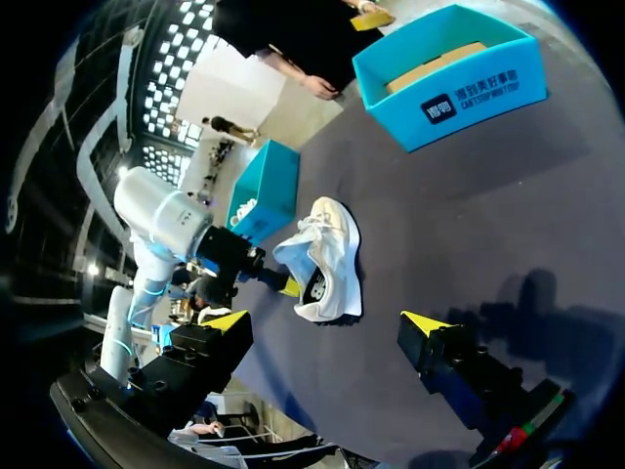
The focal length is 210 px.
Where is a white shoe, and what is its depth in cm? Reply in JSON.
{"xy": [319, 254], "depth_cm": 36.9}
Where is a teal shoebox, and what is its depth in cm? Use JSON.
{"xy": [268, 181], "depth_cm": 62.4}
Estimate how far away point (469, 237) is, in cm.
26.0
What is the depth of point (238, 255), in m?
0.301
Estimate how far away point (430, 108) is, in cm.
26.5
